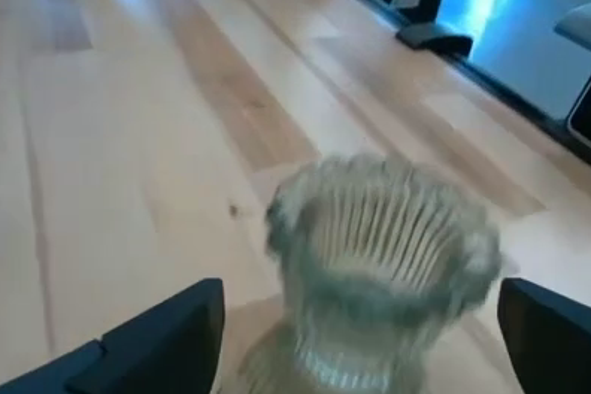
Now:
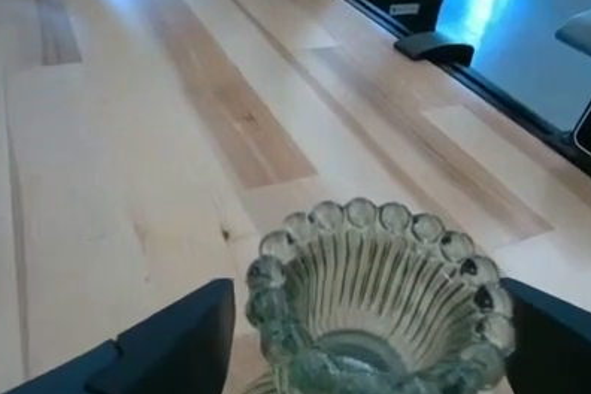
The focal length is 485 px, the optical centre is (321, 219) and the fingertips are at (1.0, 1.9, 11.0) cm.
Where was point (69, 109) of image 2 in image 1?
[82, 95]
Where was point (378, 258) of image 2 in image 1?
[380, 208]
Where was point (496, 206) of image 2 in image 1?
[493, 188]
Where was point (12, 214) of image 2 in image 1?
[31, 193]
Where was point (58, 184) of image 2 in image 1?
[74, 165]
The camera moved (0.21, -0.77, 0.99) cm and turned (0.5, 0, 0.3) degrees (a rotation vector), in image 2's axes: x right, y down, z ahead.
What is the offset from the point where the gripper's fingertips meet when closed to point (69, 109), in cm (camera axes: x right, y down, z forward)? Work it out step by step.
Same point in image 1: (82, 95)
Lens distortion: small
Corrected for the turn = (82, 95) rotated by (-0.5, 0, -0.3) degrees = (82, 101)
Disparity in x = 82 − 69 = 13 px
Pixels from centre = 82 − 321 = -239 px
Depth = (focal length × move right − pixels from centre × move ahead) / disparity = (485 × 0.21 − (-239) × 0.99) / 13 = (101.85 − (-236.61)) / 13 = 338.46 / 13 = 26.0 cm
Right of the camera ≈ -13.6 cm
Down from the camera ≈ -6.0 cm
Offset = (right, down, depth) − fingertips = (-13.6, -6.0, 26.0) − (1.0, 1.9, 11.0) = (-14.6, -7.9, 15.0) cm
Between the fingers? no
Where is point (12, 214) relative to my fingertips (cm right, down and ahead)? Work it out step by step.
Same point in image 1: (31, 193)
Lens distortion: small
Corrected for the turn = (31, 193) rotated by (-0.5, 0, -0.3) degrees = (31, 199)
Disparity in x = 31 − 12 = 19 px
Pixels from centre = 31 − 321 = -290 px
Depth = (focal length × move right − pixels from centre × move ahead) / disparity = (485 × 0.21 − (-290) × 0.99) / 19 = (101.85 − (-287.1)) / 19 = 388.95 / 19 = 20.5 cm
Right of the camera = (x − centre x) × depth / focal length = (12 − 321) × 20.5 / 485 = -13.1 cm
Down from the camera = (y − centre y) × depth / focal length = (214 − 219) × 20.5 / 485 = -0.2 cm
Offset = (right, down, depth) − fingertips = (-13.1, -0.2, 20.5) − (1.0, 1.9, 11.0) = (-14.1, -2.1, 9.5) cm
Between the fingers? no
